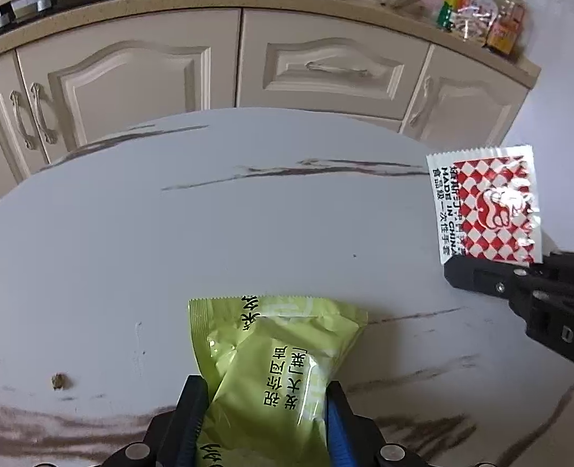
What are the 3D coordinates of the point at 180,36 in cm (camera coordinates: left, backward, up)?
(16.0, -47.0, 32.9)

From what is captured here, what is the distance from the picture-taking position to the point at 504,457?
0.334ft

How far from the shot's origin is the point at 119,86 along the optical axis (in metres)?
0.49

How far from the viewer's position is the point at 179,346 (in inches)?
4.79

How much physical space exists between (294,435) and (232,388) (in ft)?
0.08

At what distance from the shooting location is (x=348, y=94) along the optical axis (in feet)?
2.07

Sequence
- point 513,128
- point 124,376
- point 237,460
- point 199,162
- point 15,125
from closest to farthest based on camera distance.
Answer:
point 237,460, point 124,376, point 199,162, point 15,125, point 513,128

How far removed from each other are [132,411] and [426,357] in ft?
0.40

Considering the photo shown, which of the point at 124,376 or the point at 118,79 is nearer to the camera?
the point at 124,376

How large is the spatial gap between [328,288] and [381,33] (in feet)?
1.92

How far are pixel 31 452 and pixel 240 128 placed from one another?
0.23 metres

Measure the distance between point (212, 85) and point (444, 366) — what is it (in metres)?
0.56

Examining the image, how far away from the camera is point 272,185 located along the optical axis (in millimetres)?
198

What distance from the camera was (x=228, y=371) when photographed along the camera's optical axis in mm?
100

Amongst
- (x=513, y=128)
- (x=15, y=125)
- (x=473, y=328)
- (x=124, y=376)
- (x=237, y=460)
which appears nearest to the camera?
(x=237, y=460)

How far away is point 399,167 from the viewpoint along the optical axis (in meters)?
0.24

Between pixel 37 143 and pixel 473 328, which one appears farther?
pixel 37 143

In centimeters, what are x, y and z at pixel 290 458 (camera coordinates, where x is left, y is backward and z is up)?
(-0.2, -8.7, -6.6)

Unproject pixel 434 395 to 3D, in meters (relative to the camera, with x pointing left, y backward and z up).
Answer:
(-0.063, -0.121, -0.063)

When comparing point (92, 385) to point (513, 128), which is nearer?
point (92, 385)

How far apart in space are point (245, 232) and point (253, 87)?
48.8cm

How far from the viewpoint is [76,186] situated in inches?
7.16

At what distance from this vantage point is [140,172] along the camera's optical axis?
19.5 cm
